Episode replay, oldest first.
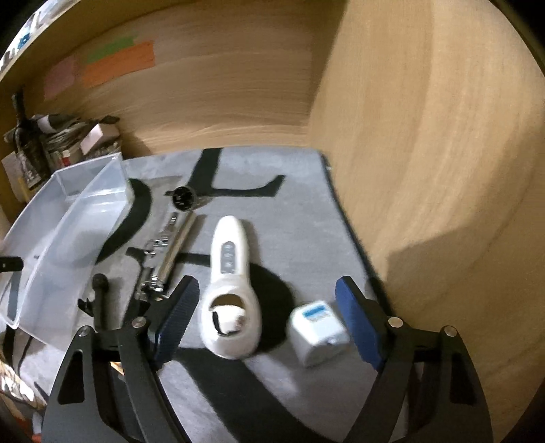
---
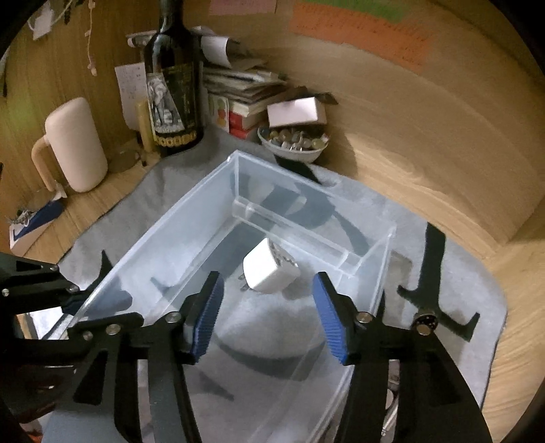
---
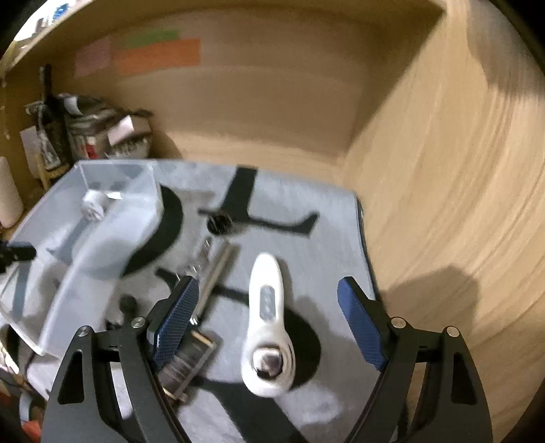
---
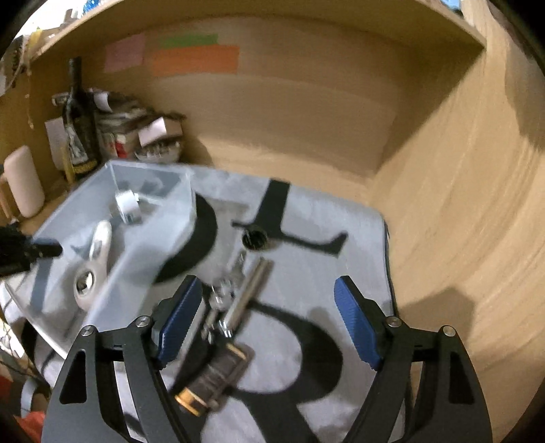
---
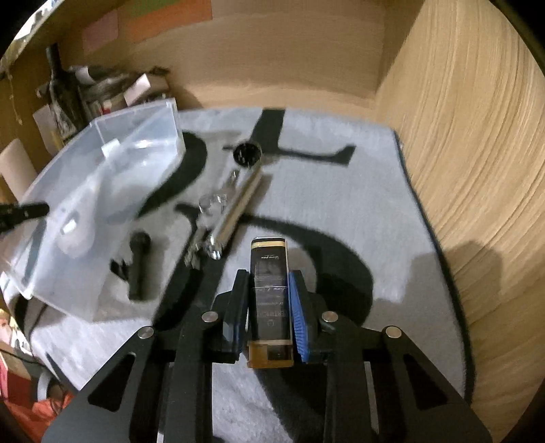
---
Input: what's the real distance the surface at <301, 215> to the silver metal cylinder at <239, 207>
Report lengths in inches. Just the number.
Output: 2.2
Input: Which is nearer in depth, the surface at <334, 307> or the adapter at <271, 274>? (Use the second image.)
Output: surface at <334, 307>
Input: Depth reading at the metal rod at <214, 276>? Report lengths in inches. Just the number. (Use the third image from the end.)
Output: 8.2
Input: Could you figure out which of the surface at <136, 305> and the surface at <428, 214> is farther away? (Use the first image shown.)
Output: surface at <136, 305>
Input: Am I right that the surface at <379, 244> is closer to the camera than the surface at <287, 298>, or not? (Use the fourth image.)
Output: No
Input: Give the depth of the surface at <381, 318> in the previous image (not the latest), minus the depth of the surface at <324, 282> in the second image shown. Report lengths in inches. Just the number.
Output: -1.3
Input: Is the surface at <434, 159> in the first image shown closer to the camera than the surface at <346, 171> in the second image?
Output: Yes
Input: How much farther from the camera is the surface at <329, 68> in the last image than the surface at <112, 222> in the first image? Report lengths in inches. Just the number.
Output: 2.5
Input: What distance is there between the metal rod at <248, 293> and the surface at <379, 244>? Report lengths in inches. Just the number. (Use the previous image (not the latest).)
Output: 8.4
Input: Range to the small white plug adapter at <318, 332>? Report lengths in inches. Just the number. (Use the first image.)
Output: 4.3
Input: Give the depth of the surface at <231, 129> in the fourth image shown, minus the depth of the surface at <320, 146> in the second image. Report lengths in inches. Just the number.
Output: 4.8
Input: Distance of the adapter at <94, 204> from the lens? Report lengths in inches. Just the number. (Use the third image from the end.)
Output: 8.7
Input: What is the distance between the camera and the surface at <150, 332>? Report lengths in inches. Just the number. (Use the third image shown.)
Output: 2.4
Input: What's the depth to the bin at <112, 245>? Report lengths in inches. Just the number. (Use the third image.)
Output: 8.5
